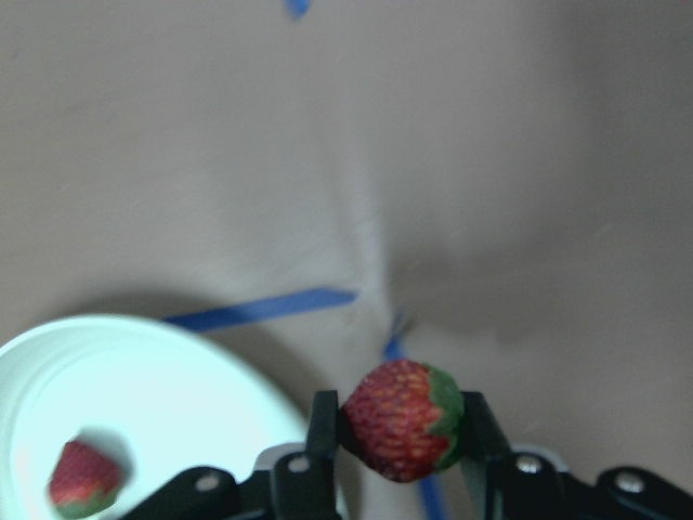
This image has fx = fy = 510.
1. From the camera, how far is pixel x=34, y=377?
About 247 mm
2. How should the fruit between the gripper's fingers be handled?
Hold it with a light, steady grip so the soft fruit isn't crushed.
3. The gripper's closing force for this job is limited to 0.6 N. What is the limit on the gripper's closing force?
0.6 N
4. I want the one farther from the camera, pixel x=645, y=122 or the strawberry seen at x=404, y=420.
Pixel x=645, y=122
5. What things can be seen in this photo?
Two strawberries, a white dish, blue tape, black gripper fingers
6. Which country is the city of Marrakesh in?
Marrakesh is in Morocco.
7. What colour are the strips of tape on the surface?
Blue
